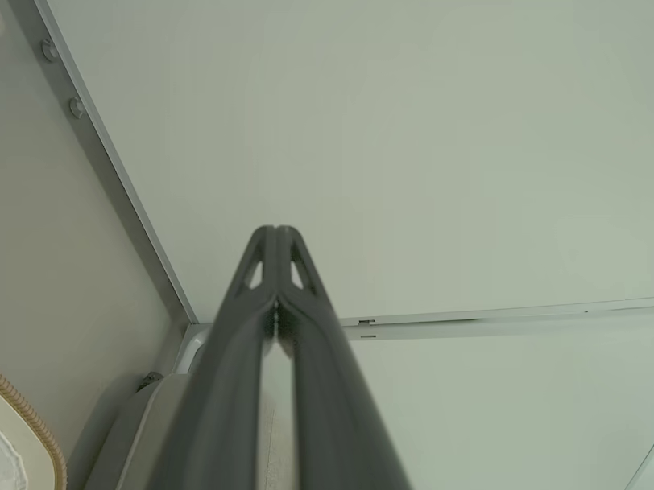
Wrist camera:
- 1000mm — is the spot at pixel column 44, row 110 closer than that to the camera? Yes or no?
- yes
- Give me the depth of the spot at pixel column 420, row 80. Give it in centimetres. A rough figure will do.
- 56cm
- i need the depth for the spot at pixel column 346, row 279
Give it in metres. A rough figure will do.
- 0.81m
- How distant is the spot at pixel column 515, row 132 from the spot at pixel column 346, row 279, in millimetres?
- 388mm
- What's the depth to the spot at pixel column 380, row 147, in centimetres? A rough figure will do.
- 63cm
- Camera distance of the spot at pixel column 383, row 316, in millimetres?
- 881mm
